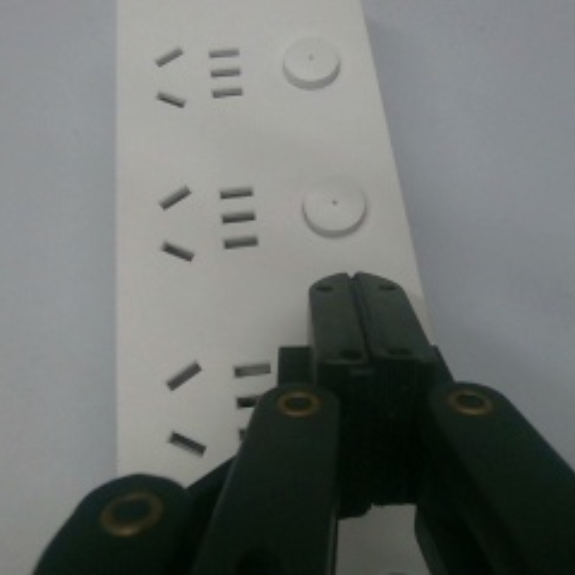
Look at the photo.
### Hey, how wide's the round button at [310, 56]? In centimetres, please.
1.4cm

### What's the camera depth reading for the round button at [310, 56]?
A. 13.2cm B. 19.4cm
A. 13.2cm

